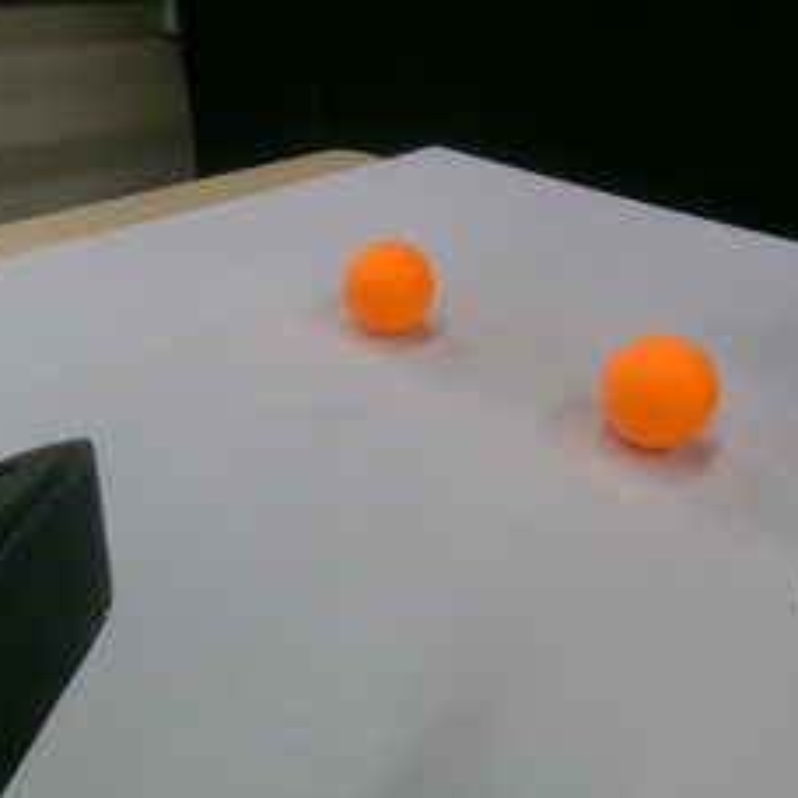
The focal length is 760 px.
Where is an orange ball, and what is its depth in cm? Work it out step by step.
Position in the image: (656, 390)
Edges: (600, 393), (715, 393)
Apparent size = 715 - 600 = 115 px
True size ≈ 3.8 cm
Depth = focal length × true size / apparent size = 760 × 3.8 / 115 = 25.1 cm
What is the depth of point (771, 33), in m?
0.741
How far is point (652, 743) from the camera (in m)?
0.177
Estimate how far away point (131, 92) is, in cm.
157.8
